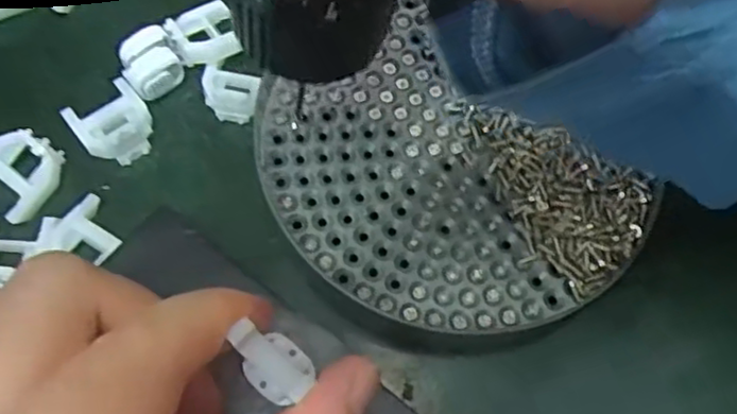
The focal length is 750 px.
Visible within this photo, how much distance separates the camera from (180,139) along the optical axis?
23.0cm

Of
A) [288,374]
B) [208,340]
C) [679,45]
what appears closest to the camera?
[679,45]

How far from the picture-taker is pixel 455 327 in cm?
20.3

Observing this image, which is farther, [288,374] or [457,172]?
[457,172]

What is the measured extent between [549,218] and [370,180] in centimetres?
5.2

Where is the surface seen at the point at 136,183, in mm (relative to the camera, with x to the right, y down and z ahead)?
(-69, -7, 224)

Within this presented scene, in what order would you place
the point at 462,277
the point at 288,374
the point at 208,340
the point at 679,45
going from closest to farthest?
the point at 679,45 < the point at 208,340 < the point at 288,374 < the point at 462,277

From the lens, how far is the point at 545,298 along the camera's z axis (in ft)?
0.681

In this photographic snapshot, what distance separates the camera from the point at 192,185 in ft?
0.732

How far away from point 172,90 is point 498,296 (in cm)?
11.6

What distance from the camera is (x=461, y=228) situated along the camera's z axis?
21.3 cm

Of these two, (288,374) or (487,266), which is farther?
(487,266)

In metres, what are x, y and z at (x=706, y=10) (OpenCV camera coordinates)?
(0.049, -0.029, 0.110)

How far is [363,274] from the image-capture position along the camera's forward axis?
206 millimetres

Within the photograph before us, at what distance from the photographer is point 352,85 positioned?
227 mm

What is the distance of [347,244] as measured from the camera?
8.23 inches

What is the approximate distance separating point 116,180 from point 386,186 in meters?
0.080

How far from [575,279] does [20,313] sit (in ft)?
0.456

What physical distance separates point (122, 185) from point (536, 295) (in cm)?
12.4

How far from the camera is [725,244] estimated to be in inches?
8.94

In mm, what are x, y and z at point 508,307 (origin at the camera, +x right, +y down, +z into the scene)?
(38, 27, 206)

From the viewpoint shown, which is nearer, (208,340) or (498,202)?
(208,340)
